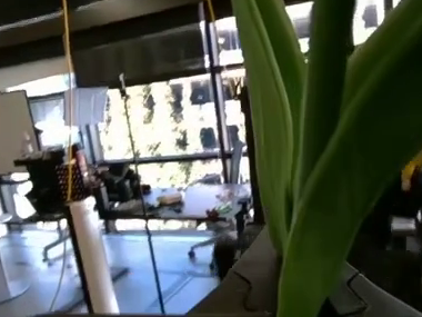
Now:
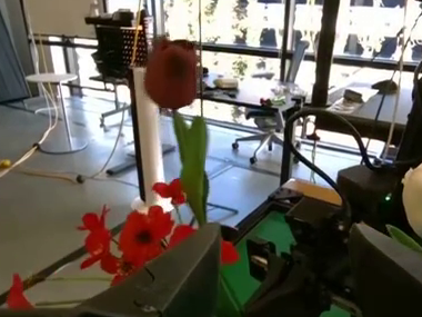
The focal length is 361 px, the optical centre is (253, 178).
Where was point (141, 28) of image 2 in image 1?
[74, 161]
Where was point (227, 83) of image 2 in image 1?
[170, 199]
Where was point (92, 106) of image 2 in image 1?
[34, 240]
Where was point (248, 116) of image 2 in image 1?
[198, 222]
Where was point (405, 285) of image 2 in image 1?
on the gripper
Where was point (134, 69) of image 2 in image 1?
[71, 205]
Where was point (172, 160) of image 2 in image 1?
[125, 286]
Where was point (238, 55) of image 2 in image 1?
[178, 161]
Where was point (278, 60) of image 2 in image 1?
[219, 160]
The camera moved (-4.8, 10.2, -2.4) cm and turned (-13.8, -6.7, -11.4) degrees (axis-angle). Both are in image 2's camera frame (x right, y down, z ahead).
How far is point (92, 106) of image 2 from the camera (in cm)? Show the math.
Match in image 1: (34, 240)
Lens distortion: small
Corrected for the turn = (34, 240) rotated by (13.8, 6.7, 11.4) degrees = (89, 114)
Disparity in y = 114 - 106 = 8 px, too small to triangulate
Depth by eye ≈ 420.7 cm
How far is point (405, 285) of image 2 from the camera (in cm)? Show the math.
Match in image 1: it moves with the camera, so can't triangulate
Depth by eye ≈ 7.4 cm
